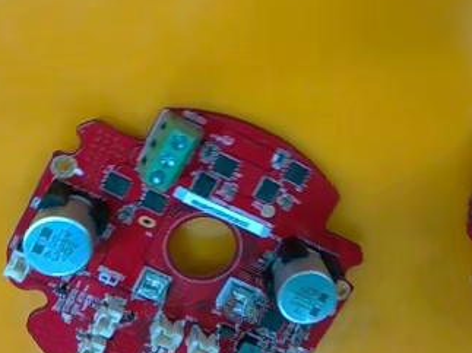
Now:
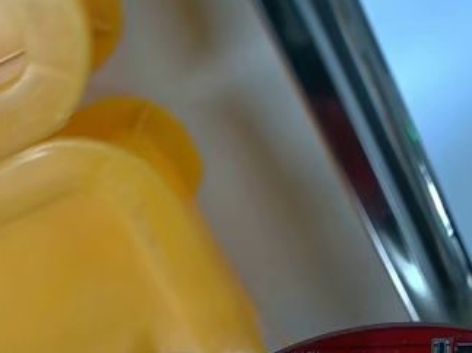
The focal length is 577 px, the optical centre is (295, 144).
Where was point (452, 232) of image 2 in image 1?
out of view
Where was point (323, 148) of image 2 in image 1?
out of view
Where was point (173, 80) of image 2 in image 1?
out of view
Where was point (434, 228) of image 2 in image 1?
out of view
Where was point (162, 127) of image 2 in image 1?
out of view
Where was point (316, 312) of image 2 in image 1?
out of view
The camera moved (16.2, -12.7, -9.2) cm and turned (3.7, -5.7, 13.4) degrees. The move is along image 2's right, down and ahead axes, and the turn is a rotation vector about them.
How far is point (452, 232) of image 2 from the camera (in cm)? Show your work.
Match in image 1: out of view, so can't triangulate
Depth: about 22.3 cm
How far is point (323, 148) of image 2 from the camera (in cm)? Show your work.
Match in image 1: out of view, so can't triangulate
Depth: about 21.2 cm
